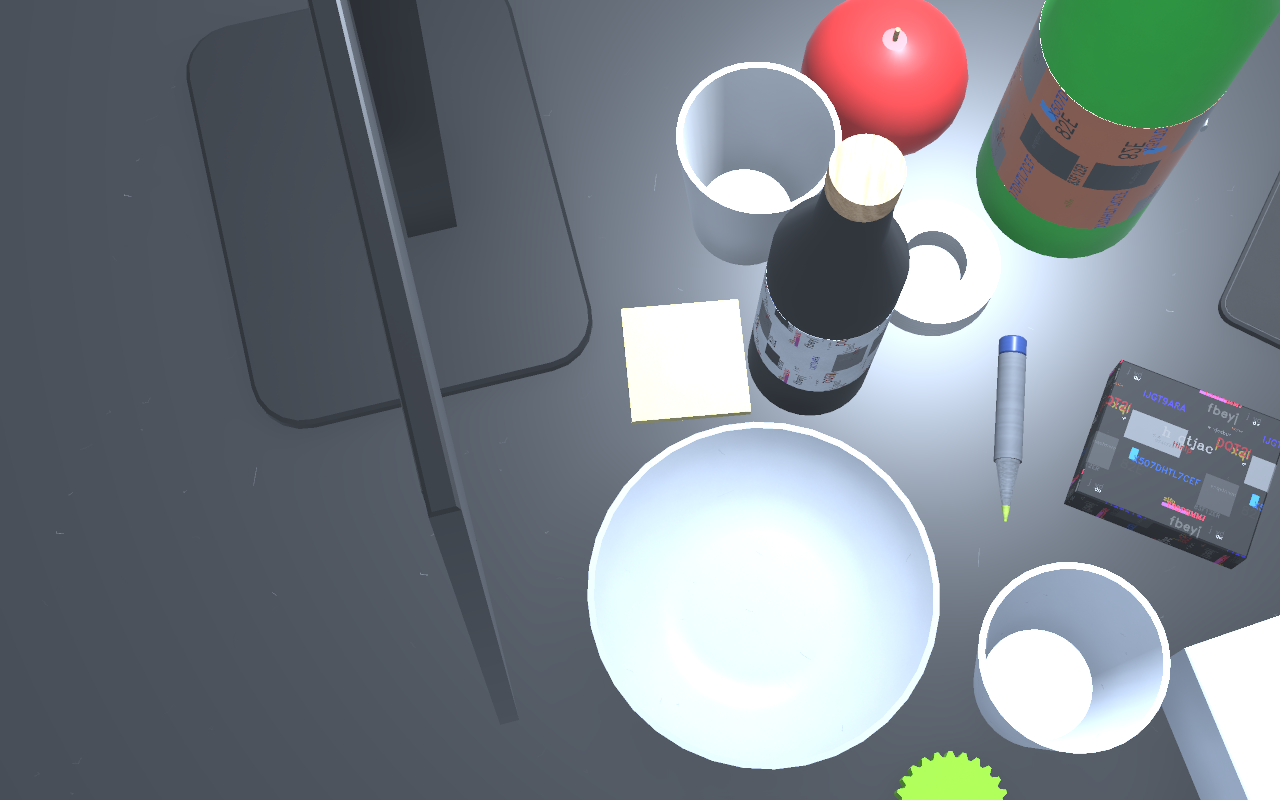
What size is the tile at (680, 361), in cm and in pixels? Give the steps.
Real size ≈ 5.8 cm
Opposite edges: (626, 366), (744, 356)
Size in the image = √((744 − 626)² + (366 − 356)²) = 118 px
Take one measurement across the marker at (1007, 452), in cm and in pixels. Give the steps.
Real size ≈ 9.2 cm
Opposite edges: (1005, 521), (1012, 335)
Size in the image = √((1012 − 1005)² + (521 − 335)²) = 186 px
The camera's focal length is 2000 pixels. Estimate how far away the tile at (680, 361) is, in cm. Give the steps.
Depth = focal length × real size ÷ size in the image = 2000 × 5.8 ÷ 118 = 98.3 cm
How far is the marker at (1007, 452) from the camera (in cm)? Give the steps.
Depth = focal length × real size ÷ size in the image = 2000 × 9.2 ÷ 186 = 98.9 cm
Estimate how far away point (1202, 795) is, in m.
0.925
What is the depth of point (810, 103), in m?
0.938
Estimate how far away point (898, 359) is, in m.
0.991
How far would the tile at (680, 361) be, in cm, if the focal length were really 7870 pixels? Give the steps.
Depth = focal length × real size ÷ size in the image = 7870 × 5.8 ÷ 118 = 386.8 cm
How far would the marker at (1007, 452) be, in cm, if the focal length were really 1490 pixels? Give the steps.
Depth = focal length × real size ÷ size in the image = 1490 × 9.2 ÷ 186 = 73.7 cm
